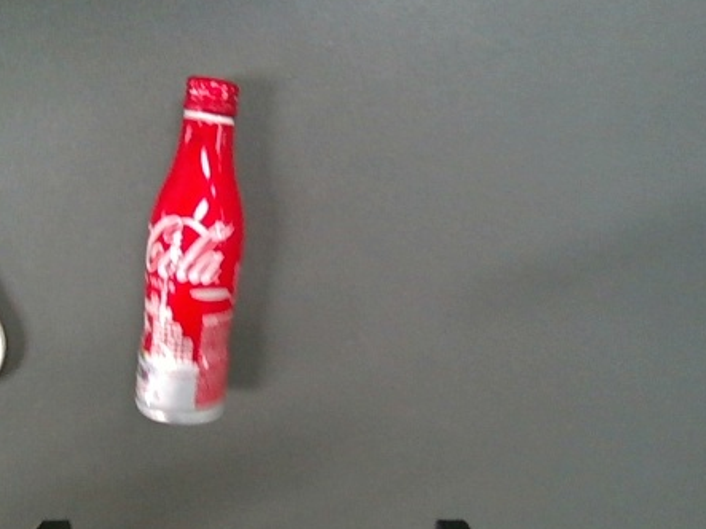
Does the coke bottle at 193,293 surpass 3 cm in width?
Yes.

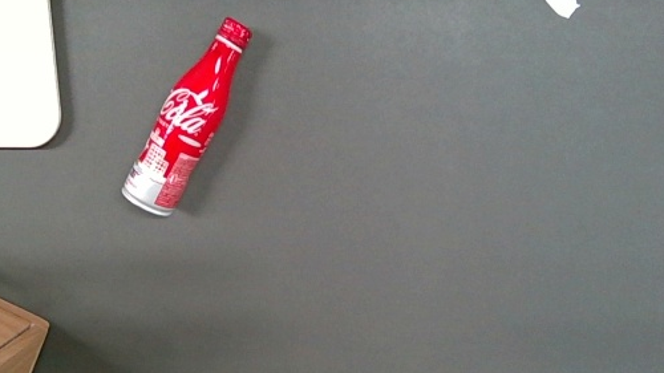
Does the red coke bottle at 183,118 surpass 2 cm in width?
Yes.

